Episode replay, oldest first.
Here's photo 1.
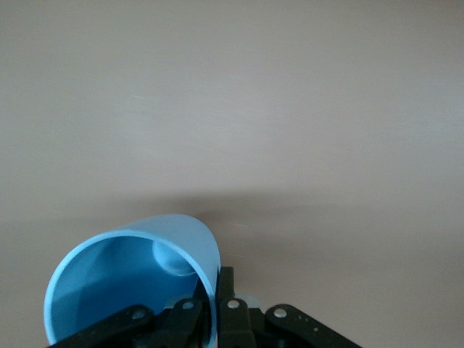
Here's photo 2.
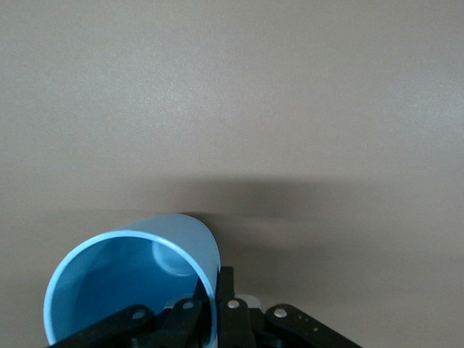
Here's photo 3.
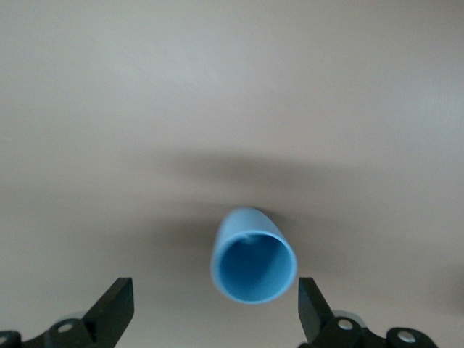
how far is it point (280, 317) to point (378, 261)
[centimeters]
15.4 centimeters.

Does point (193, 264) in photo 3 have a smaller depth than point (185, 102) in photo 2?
No.

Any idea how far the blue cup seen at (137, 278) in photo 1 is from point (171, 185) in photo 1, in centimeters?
11.7 centimeters.

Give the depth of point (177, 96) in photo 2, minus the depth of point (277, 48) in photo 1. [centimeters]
-8.4 centimeters.

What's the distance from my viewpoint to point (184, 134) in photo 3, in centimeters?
32.6 centimeters.

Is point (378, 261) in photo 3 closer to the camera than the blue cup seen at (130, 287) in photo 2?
No.

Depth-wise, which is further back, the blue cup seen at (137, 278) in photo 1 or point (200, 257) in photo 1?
The blue cup seen at (137, 278) in photo 1.

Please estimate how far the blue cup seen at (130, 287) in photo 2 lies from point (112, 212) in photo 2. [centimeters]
6.3 centimeters.

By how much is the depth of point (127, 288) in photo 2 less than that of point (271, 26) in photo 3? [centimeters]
12.5 centimeters.

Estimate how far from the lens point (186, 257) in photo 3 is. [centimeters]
36.4 centimeters.

